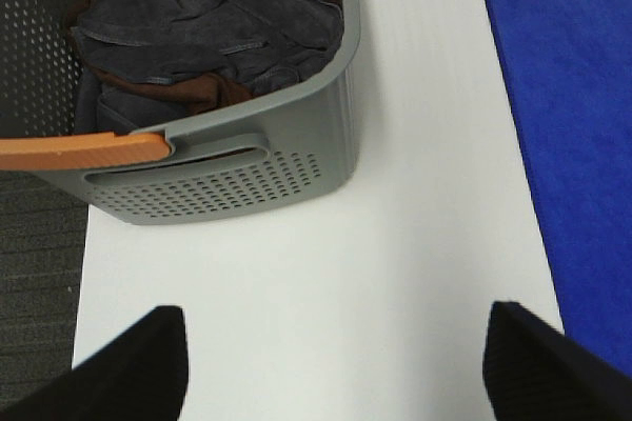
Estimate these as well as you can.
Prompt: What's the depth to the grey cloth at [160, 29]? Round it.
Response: 48 cm

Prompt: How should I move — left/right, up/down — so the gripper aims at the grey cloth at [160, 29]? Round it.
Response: 15 cm to the left, then 5 cm up

